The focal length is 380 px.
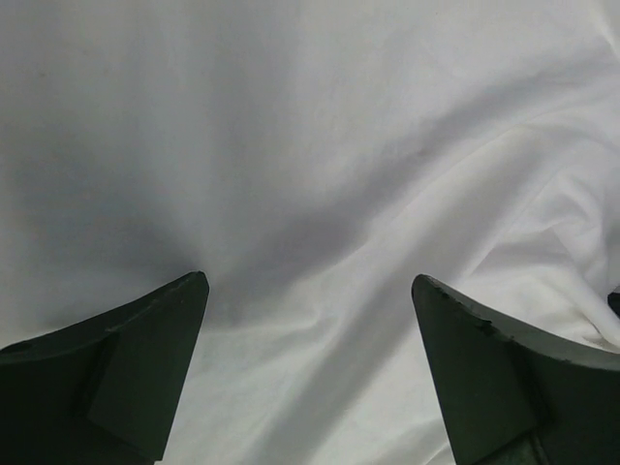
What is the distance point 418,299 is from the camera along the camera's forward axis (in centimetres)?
14.6

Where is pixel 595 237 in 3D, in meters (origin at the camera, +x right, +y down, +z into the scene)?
(0.232, 0.001, 0.305)

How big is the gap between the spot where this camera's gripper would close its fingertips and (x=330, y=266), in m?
0.035

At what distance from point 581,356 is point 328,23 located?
13.7 centimetres

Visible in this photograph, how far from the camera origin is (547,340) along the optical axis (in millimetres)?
85

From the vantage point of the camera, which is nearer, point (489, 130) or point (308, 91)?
point (308, 91)

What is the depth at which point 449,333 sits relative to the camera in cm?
11.4

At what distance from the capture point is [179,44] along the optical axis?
124mm

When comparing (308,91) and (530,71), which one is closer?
(308,91)

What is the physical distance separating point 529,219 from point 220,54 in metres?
0.221

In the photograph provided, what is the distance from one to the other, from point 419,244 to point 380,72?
0.303ft

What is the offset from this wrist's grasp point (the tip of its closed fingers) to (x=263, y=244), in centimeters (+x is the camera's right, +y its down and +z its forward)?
(-1.8, -1.6, 1.2)

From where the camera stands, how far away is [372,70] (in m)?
0.162

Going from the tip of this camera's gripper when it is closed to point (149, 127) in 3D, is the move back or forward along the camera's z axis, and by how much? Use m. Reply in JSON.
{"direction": "back", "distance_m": 0.022}

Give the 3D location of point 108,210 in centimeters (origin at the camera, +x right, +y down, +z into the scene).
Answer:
(-7.0, -0.9, 12.8)

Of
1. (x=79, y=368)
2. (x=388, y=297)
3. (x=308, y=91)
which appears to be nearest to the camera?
(x=79, y=368)

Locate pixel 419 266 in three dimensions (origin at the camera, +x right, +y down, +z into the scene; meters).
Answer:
(0.061, 0.017, 0.212)

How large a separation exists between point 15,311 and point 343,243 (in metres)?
0.129

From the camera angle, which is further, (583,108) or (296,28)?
(583,108)

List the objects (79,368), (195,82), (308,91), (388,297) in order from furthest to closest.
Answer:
(388,297) > (308,91) > (195,82) > (79,368)

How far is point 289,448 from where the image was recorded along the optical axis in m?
0.207

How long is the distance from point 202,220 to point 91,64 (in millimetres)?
62

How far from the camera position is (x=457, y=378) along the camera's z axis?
0.106 meters

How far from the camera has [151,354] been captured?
10.3cm

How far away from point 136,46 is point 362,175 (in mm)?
103

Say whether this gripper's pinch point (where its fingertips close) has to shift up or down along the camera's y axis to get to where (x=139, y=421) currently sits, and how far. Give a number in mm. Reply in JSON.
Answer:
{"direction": "down", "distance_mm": 28}

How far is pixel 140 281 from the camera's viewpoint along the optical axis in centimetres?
14.1
